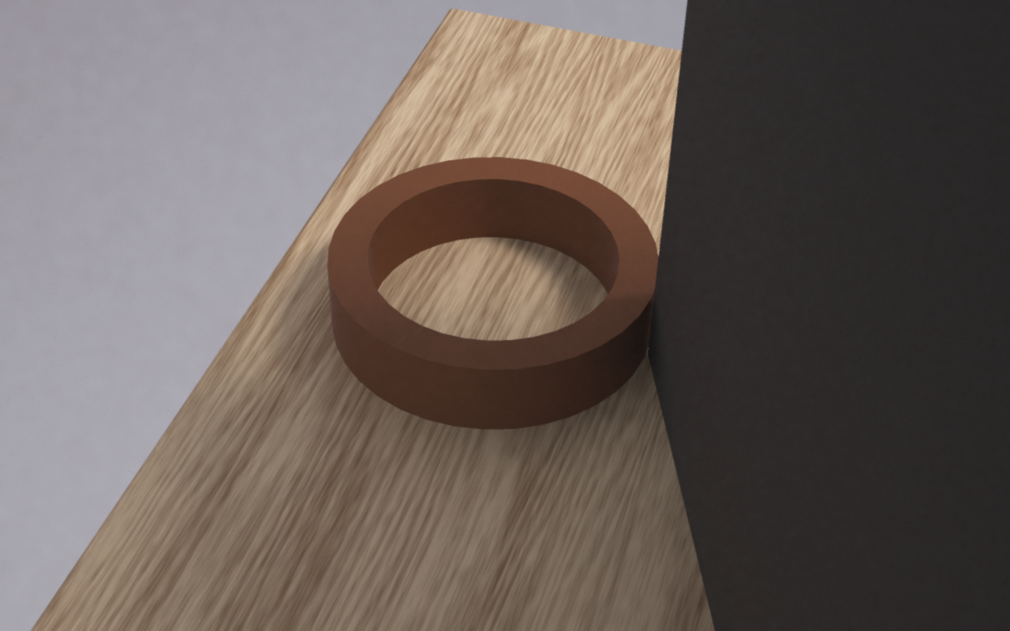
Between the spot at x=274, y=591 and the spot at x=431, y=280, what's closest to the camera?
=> The spot at x=274, y=591
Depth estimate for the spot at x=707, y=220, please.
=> 14.7 inches
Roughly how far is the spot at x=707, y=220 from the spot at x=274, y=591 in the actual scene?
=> 5.7 inches
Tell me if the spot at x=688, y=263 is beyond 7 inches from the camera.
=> Yes
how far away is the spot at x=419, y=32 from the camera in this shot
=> 83.7 inches
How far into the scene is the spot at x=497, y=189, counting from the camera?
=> 19.4 inches
